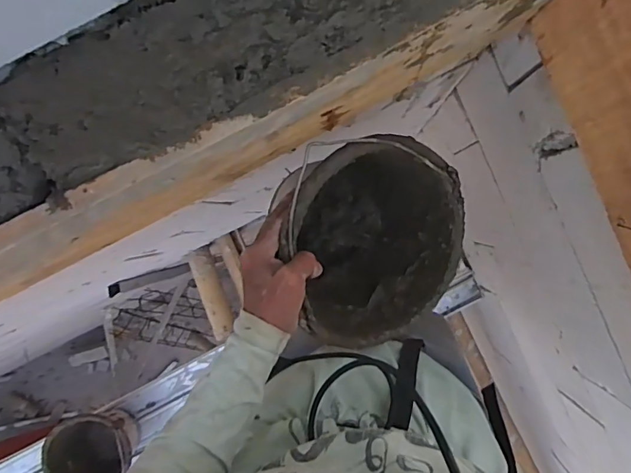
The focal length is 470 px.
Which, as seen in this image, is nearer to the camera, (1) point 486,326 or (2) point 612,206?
(2) point 612,206

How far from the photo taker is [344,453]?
0.363 meters

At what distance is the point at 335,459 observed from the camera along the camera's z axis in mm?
362

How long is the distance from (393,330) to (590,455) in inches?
31.80

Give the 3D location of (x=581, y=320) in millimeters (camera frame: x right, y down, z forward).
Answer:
(440, 139, 734)

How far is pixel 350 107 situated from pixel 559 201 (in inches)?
14.75

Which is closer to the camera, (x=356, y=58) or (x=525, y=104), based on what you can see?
(x=356, y=58)

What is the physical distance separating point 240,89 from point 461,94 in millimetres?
575

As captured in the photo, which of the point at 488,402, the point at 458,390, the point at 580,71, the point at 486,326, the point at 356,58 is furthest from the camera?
the point at 486,326

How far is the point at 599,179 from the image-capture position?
466 millimetres

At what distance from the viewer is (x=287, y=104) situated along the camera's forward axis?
36.2 cm

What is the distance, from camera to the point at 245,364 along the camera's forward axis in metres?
0.429

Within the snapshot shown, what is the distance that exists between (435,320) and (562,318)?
265 millimetres

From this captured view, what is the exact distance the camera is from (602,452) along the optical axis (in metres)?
0.945

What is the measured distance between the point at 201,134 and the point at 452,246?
348 millimetres

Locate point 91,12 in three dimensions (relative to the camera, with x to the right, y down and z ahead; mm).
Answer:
(-158, -159, 347)

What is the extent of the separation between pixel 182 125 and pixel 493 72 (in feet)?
1.597

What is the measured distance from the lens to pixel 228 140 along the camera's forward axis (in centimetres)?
36.9

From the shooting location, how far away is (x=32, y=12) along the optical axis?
0.322 m

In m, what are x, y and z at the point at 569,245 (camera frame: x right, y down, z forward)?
(0.370, 0.013, 0.648)

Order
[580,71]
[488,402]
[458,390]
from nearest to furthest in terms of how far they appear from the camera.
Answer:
[580,71] < [458,390] < [488,402]

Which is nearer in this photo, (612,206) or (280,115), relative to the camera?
(280,115)

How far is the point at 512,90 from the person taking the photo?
630mm
